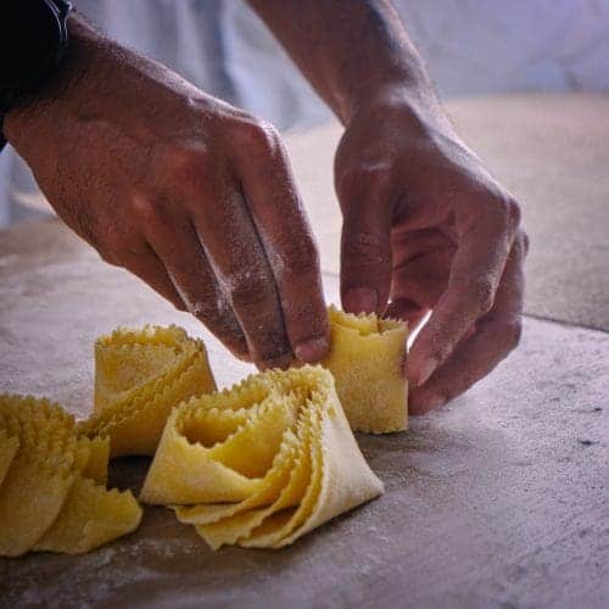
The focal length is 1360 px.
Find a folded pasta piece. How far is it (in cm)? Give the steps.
Location: (262, 461)
Edge pixels: (145, 482), (355, 443)
Size in pixels = √((355 - 145)² + (482 - 443)²) = 214 px
True size ≈ 7.5 cm
Depth = focal length × true size / size in pixels = 1360 × 7.5 / 214 = 47.7 cm
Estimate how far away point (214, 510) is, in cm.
47.4
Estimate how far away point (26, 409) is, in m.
0.496
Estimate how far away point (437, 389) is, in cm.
54.7
